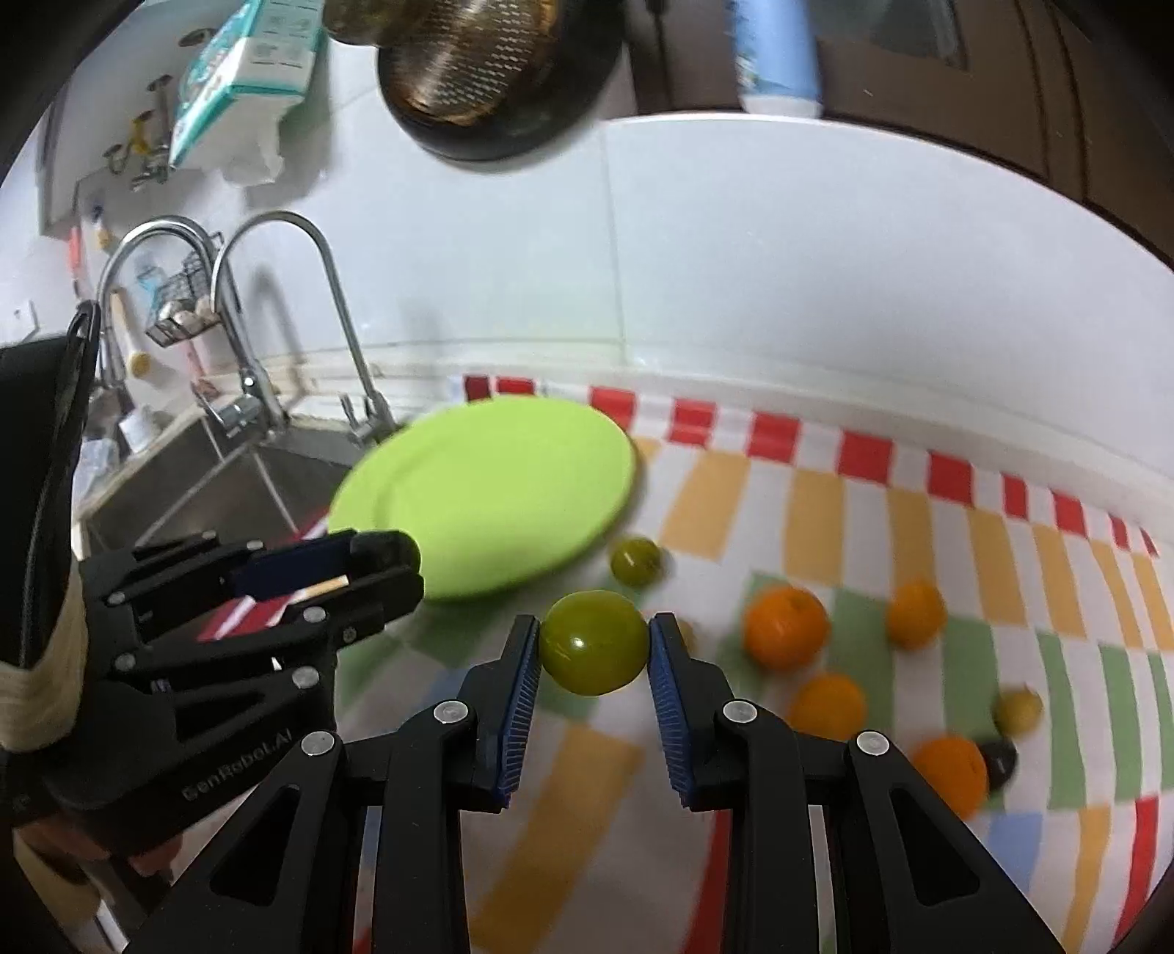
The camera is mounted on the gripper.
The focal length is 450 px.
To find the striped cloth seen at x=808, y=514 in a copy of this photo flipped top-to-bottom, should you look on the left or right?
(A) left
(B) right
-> (B)
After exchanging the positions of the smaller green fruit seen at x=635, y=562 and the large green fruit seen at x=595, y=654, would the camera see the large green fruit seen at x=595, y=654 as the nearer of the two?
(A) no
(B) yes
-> (A)
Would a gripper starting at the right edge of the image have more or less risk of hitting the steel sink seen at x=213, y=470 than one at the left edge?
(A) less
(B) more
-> (A)
